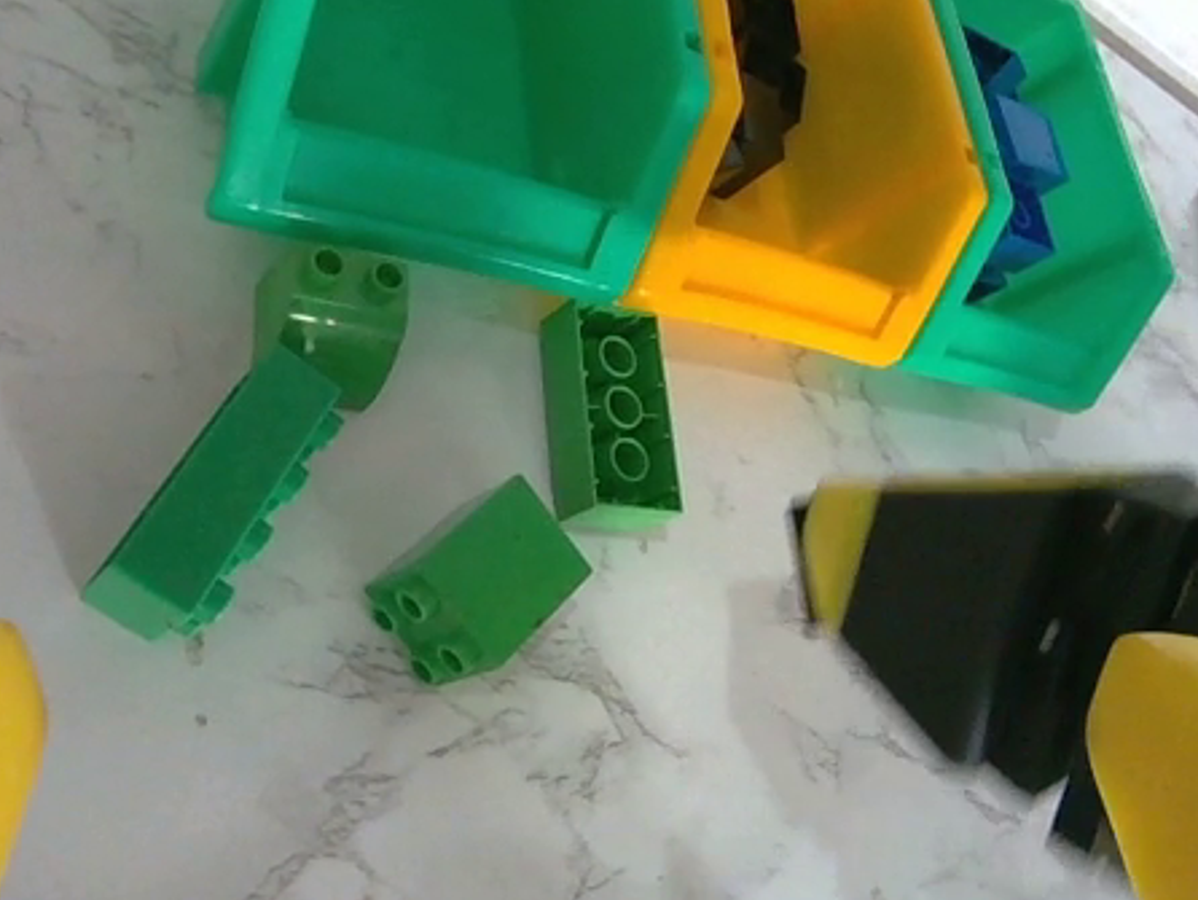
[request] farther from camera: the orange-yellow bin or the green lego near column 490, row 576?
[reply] The orange-yellow bin
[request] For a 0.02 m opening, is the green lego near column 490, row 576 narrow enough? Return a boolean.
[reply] False
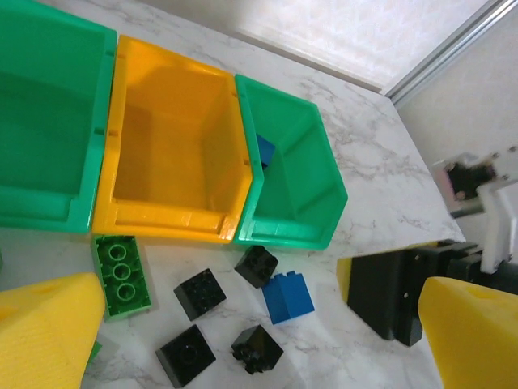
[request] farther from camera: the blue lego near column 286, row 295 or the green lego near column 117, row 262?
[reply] The blue lego
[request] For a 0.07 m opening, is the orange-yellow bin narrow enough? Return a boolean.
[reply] False
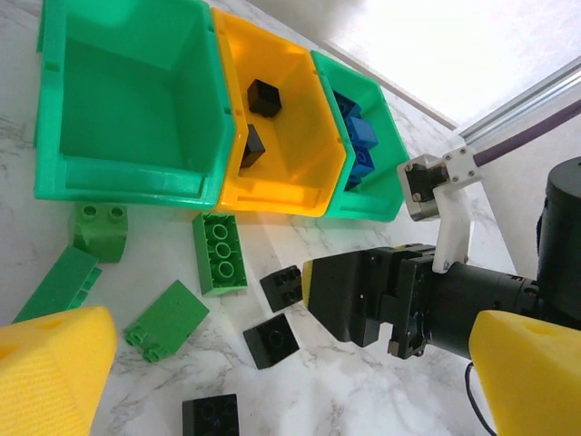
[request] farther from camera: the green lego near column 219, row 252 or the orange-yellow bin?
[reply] The orange-yellow bin
